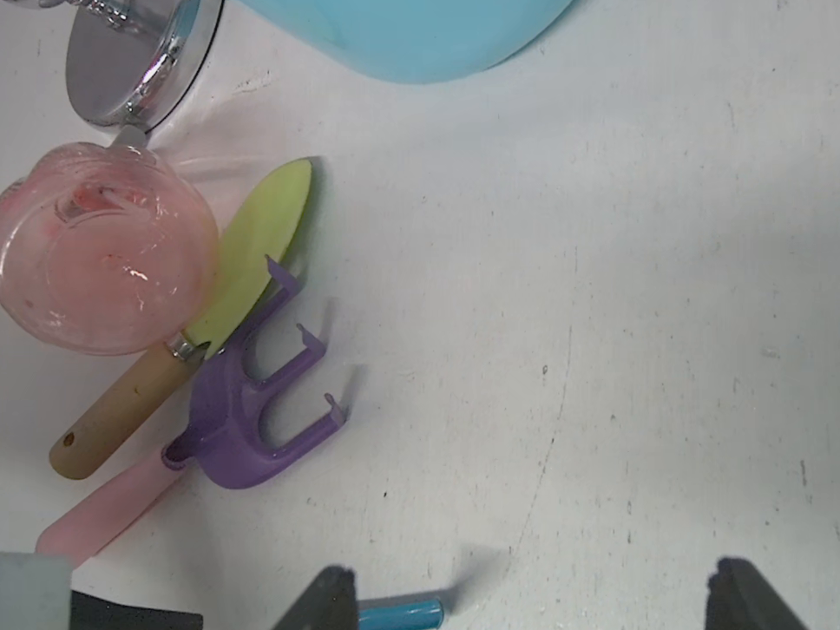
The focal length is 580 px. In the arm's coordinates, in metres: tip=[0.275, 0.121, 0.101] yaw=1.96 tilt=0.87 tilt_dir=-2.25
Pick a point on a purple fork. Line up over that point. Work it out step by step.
Purple fork: pixel (251, 417)
Where the gripper would land: (665, 515)
Error right in the picture: about -0.178 m
Error up in the picture: about 0.024 m
Picture right, in the arm's axes = (cos(yaw), sin(yaw)) = (cos(1.96), sin(1.96)) = (-0.379, 0.925)
Picture up, in the arm's axes = (-sin(yaw), cos(yaw)) = (-0.925, -0.379)
Move = error right * picture right + error up * picture up = -0.178 * (-0.379, 0.925) + 0.024 * (-0.925, -0.379) = (0.045, -0.174) m
New position = tip + move = (0.275, 0.121) + (0.045, -0.174) = (0.320, -0.053) m
Length of the move = sqrt(0.045^2 + (-0.174)^2) = 0.180 m
Lined up before the move (within 0.02 m)? 0.180 >= 0.02, so no
